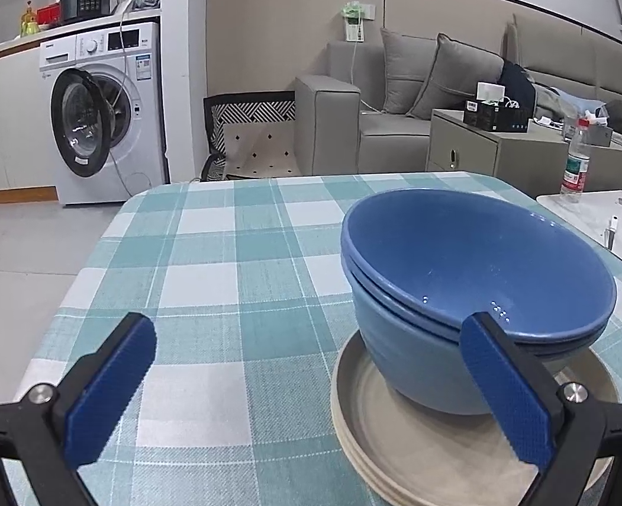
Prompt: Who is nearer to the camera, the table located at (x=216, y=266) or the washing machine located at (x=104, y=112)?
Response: The table, I think.

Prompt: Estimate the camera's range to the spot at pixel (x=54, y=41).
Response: About 112.6 cm.

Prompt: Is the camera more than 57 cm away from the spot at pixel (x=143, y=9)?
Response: Yes.

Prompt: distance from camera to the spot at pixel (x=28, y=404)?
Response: The camera is 6.2 cm from the spot at pixel (x=28, y=404).

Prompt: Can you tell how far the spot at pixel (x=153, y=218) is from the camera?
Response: Its depth is about 47.6 cm.

